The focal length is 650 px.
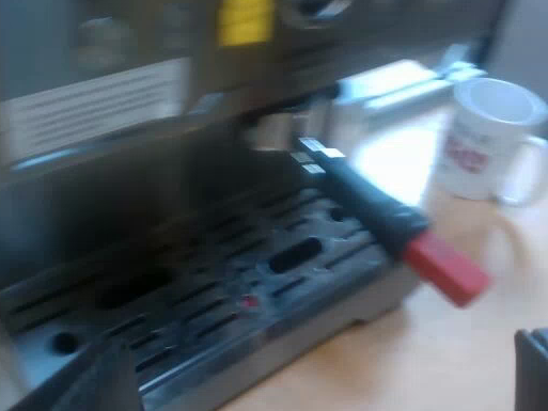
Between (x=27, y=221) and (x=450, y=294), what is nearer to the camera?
(x=450, y=294)

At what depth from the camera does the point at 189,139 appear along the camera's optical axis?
0.450 m

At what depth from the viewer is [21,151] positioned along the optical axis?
0.823ft

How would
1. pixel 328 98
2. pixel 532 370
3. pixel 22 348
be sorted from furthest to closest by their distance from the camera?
1. pixel 328 98
2. pixel 22 348
3. pixel 532 370

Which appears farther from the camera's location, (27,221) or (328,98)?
(328,98)

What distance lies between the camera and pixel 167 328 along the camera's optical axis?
1.331 feet

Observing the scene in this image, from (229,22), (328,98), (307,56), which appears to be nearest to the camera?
(229,22)

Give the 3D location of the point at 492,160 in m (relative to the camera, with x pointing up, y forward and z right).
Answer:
(0.043, 0.607, 0.207)

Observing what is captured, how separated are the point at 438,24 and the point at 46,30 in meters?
0.256

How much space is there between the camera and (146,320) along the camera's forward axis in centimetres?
40.8

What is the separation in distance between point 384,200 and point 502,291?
0.237m

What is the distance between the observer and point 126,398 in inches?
4.38

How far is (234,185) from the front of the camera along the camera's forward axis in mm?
506

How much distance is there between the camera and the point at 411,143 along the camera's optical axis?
70.4 centimetres

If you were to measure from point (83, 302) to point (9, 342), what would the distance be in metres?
0.048

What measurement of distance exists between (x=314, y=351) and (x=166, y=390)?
13.3 centimetres

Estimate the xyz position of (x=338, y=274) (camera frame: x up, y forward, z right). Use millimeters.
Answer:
(-50, 462, 46)

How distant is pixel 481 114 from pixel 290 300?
275 mm

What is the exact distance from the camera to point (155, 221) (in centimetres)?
47.3

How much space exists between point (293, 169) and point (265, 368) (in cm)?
17.9

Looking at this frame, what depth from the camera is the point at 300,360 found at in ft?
1.533

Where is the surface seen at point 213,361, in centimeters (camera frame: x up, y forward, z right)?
(-9.6, 39.7, -3.7)

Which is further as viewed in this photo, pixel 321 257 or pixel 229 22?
pixel 321 257
